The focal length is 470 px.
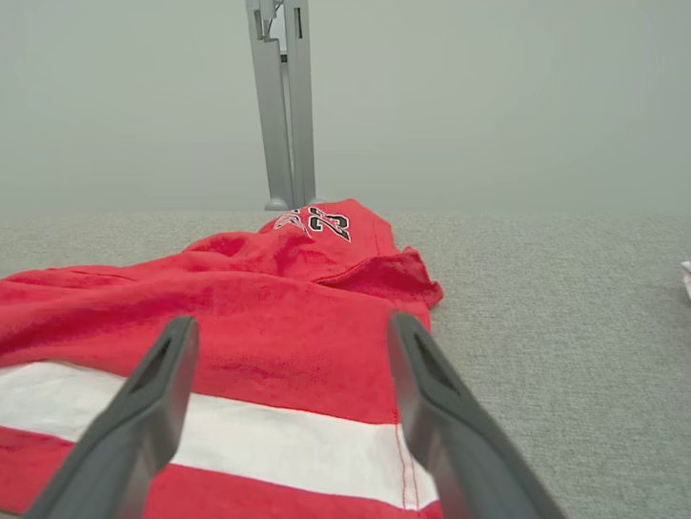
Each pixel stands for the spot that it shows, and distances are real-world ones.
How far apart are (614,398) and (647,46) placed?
0.527 metres

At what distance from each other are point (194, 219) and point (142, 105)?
36.6cm

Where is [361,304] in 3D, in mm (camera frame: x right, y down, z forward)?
(8, 25, 265)

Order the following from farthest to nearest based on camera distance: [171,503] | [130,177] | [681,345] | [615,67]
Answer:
1. [130,177]
2. [615,67]
3. [681,345]
4. [171,503]

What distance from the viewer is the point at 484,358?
27.6cm

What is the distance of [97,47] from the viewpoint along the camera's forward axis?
0.653 meters

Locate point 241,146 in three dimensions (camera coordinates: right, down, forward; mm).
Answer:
(-160, -173, 720)

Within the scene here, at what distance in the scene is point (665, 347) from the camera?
288 millimetres

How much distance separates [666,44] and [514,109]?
17.3cm

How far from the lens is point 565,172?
0.706 m

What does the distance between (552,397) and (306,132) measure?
1.774 ft

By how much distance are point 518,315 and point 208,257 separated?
19.4 cm

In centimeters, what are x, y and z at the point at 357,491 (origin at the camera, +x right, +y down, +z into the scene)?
(0.5, 10.0, 20.1)

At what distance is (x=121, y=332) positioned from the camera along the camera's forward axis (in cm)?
23.0

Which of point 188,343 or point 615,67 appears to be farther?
point 615,67

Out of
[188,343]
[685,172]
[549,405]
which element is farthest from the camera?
[685,172]

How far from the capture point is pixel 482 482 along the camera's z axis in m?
0.071

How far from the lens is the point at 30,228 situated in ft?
1.402

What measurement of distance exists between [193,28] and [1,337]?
21.78 inches

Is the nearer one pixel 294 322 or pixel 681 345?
pixel 294 322

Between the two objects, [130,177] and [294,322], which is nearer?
[294,322]

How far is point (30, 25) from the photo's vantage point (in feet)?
2.102

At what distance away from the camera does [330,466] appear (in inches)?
8.24
